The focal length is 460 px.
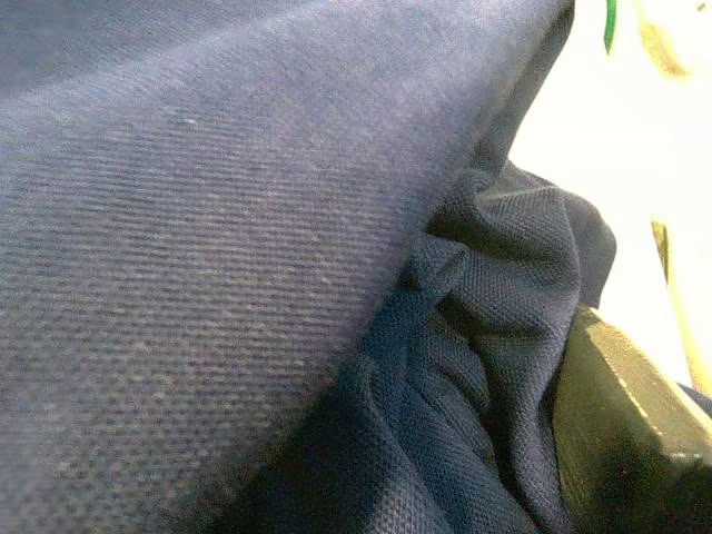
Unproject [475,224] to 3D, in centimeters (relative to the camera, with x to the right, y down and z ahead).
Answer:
(2.2, -0.8, 8.6)

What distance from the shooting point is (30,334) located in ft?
0.17

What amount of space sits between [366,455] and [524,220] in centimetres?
5.3

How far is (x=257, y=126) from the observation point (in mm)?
62

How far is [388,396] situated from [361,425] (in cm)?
1.1

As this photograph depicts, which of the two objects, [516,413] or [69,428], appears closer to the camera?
[69,428]

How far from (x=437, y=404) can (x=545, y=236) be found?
38 mm

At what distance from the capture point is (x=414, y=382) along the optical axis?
0.08 meters

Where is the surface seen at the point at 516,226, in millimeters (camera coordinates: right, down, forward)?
(30, -8, 86)

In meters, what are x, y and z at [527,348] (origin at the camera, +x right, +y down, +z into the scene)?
(0.031, 0.015, 0.083)

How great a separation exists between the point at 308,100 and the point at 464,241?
41 millimetres

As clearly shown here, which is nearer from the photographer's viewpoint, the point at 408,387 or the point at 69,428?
the point at 69,428

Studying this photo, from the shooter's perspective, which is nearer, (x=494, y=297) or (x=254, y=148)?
(x=254, y=148)

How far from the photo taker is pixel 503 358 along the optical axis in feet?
0.28

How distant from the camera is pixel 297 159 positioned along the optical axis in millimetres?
60

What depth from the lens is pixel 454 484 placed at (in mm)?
68

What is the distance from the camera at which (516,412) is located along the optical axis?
78 millimetres

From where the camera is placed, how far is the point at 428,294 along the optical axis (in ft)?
0.27

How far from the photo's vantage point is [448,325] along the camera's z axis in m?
0.09

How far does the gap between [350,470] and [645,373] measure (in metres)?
0.05

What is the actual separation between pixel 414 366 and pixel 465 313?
0.046 feet
